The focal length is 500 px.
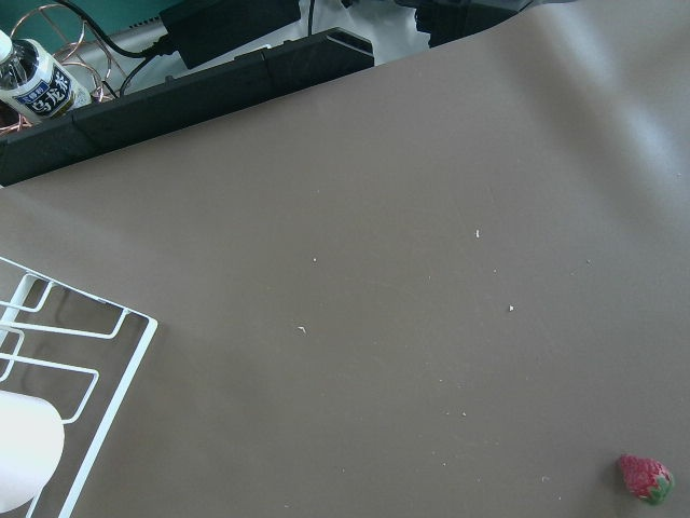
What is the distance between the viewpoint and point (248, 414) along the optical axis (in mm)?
410

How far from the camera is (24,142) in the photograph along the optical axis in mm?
457

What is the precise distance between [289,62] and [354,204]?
0.489ft

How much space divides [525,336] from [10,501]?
38.2cm

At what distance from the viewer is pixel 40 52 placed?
0.442 metres

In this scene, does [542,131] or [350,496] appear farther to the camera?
[542,131]

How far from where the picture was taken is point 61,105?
1.543 feet

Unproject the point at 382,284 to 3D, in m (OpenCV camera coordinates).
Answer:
(0.032, 0.020, 0.436)

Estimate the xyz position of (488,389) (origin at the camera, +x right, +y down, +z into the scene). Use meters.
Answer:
(0.115, 0.102, 0.404)

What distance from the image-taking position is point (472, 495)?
1.248 ft

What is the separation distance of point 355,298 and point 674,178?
30.6 cm

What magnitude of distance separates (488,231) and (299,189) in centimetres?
17.7

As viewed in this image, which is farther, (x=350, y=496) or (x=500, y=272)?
(x=500, y=272)

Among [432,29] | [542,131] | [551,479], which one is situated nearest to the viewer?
[551,479]

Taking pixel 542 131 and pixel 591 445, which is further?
pixel 542 131

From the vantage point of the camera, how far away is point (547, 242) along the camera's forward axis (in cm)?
43.8

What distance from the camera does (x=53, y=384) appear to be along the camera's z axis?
0.428 metres

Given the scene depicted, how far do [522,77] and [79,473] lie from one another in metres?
0.528

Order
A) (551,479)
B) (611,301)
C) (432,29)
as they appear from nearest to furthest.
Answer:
(551,479)
(611,301)
(432,29)

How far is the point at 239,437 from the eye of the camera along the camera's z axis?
0.405 metres

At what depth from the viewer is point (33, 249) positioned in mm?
469

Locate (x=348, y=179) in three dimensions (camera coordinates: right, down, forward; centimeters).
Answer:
(0.3, -7.7, 47.0)

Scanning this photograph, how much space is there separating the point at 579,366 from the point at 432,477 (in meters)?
0.148
